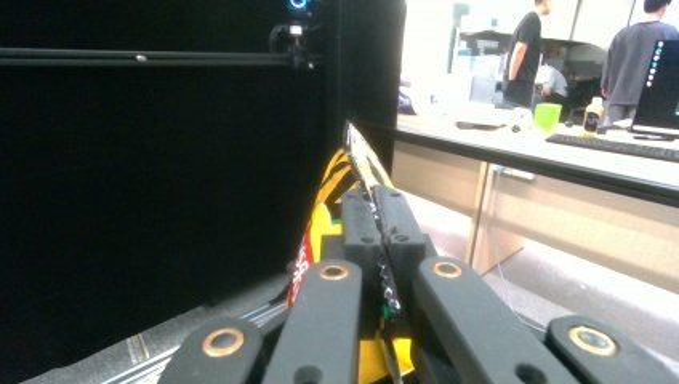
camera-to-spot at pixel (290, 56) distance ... 126 centimeters
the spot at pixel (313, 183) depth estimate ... 151 centimeters
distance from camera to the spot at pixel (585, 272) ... 177 centimeters
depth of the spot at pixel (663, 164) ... 103 centimeters
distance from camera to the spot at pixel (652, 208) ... 112 centimeters
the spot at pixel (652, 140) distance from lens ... 137 centimeters
